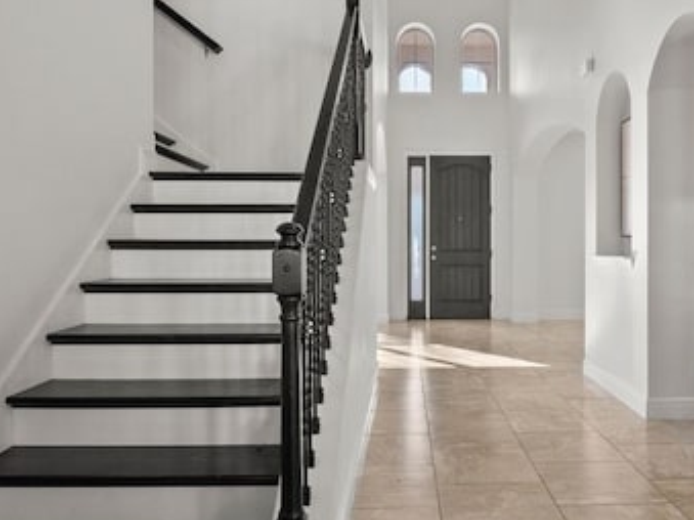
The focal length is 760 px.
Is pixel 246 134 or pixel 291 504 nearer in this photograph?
pixel 291 504

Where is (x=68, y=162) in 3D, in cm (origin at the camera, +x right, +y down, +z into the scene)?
(-122, -43, 350)

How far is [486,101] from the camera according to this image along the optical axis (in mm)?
11399

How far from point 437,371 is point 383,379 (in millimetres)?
632

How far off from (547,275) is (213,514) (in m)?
9.51

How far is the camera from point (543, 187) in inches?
441

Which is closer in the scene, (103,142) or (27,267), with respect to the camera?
(27,267)

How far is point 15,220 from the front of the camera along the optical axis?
9.99 feet

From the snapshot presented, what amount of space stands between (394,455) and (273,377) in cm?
146

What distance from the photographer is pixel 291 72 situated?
6.03 m

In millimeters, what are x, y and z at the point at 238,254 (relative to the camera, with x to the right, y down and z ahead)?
(-514, -25, 3739)

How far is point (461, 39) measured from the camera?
1149 cm

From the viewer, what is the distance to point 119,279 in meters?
3.85

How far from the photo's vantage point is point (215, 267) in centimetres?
375

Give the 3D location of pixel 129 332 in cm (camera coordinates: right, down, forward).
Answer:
(-89, 30, 325)

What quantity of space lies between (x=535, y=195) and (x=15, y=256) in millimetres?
8971

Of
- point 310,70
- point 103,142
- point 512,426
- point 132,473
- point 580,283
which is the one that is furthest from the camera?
point 580,283

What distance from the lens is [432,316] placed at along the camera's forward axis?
1167 cm

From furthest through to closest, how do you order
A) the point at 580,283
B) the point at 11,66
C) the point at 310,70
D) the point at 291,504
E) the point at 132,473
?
the point at 580,283 > the point at 310,70 > the point at 11,66 > the point at 132,473 > the point at 291,504

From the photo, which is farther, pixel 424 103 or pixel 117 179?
pixel 424 103

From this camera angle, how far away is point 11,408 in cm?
287

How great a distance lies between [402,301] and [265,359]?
28.3 feet

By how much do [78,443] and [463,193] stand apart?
29.9 feet
